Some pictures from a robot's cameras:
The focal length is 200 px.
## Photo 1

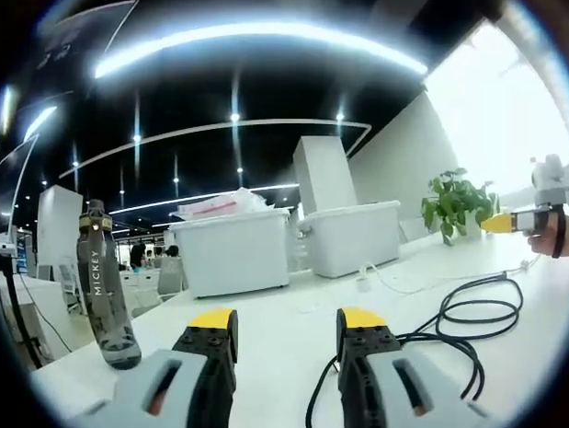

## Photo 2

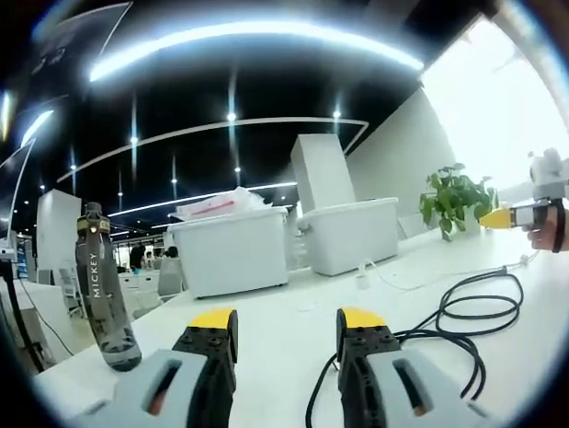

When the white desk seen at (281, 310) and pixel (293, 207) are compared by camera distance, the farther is pixel (293, 207).
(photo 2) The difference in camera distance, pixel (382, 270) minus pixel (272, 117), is -2.26 m.
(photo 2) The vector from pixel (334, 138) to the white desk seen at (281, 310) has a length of 3.32 m.
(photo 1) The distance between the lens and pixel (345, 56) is 1.74 m.
